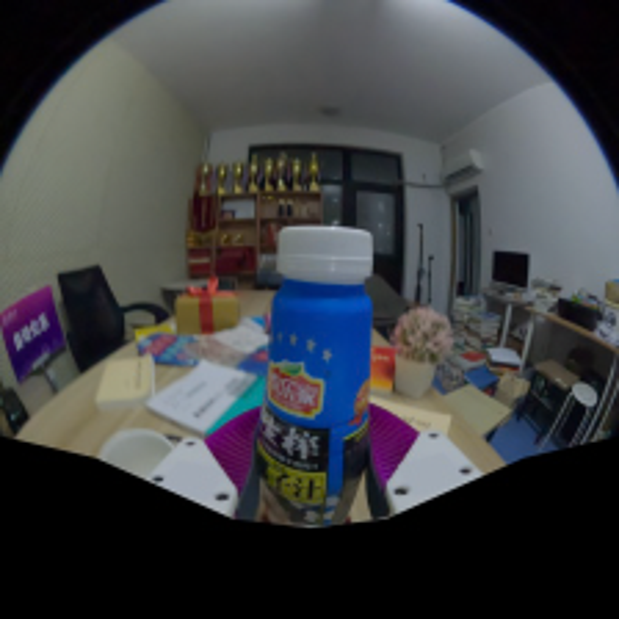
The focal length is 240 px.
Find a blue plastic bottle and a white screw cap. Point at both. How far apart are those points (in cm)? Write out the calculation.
Blue plastic bottle: pixel (316, 374), depth ≈ 8.0 cm
White screw cap: pixel (324, 255), depth ≈ 7.7 cm
Gap in the image plane ≈ 4.0 cm
Depth gap = 8.0 - 7.7 = 0.3 cm
Straight-line distance = √(gap in the image plane² + depth gap²) = √(4.0² + 0.3²) = 4.0 cm
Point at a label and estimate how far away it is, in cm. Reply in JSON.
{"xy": [299, 443], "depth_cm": 8.2}
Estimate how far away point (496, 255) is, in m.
2.128
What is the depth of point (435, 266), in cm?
348.4
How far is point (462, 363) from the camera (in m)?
1.551
